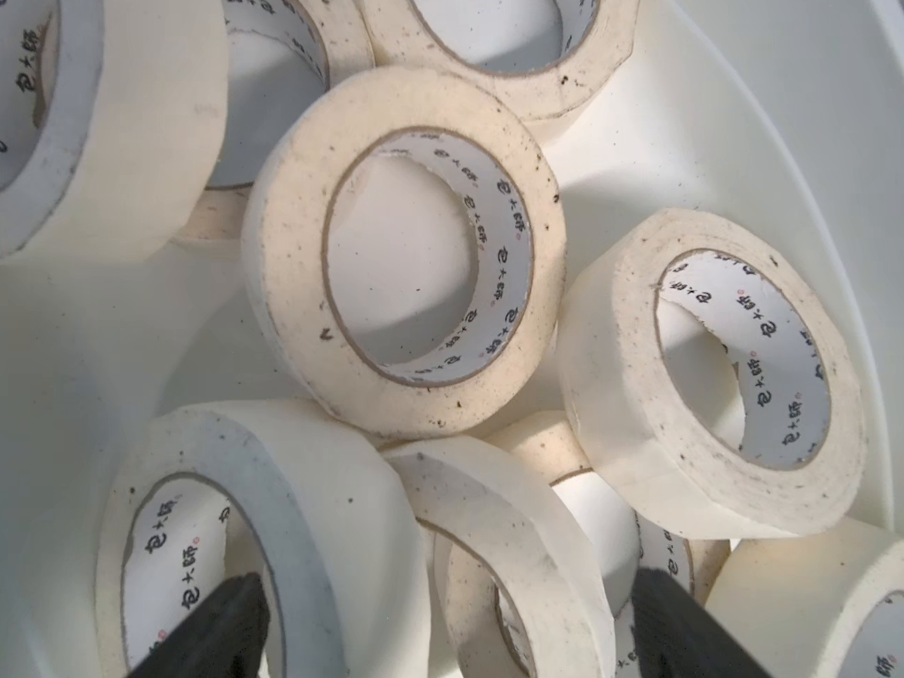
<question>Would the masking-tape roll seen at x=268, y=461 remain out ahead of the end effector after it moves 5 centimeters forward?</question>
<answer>No</answer>
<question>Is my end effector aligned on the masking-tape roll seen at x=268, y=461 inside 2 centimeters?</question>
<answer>No</answer>
